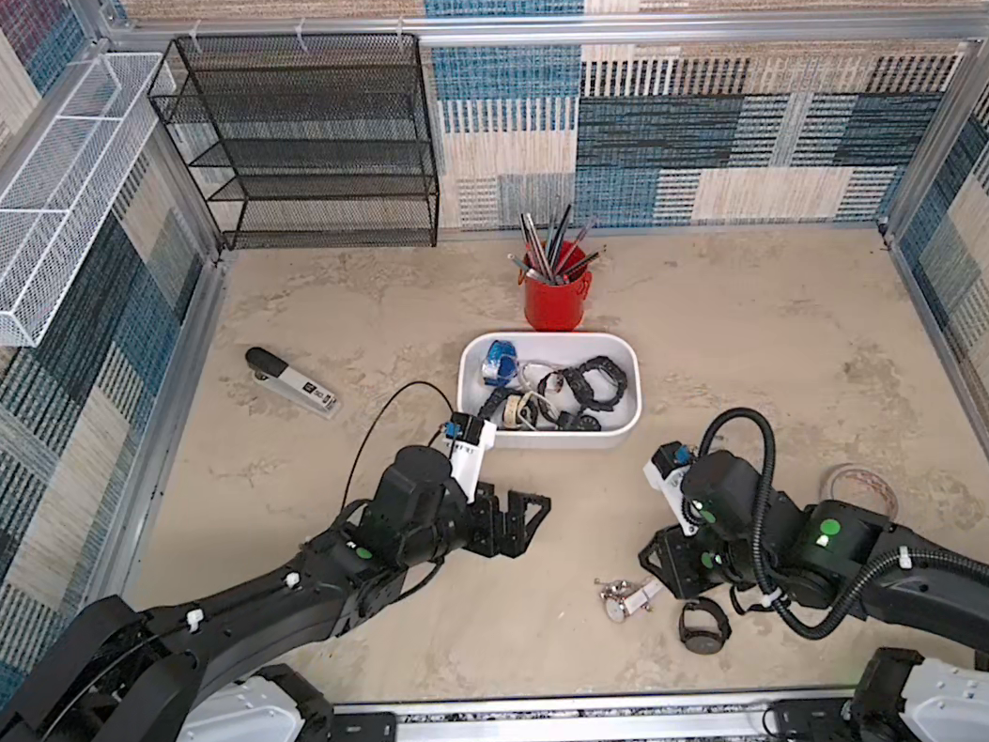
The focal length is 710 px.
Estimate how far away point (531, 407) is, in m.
0.993
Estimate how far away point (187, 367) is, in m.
1.096
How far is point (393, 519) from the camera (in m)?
0.664
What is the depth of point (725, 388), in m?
1.038
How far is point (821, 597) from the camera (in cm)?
56.5
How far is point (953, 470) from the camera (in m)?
0.951
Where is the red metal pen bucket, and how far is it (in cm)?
(556, 274), 106.8 cm
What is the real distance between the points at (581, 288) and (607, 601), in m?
0.429
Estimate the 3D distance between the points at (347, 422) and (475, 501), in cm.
32.0
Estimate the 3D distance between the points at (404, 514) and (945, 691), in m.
0.502
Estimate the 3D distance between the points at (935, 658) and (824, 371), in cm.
46.6
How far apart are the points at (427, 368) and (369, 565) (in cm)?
43.9
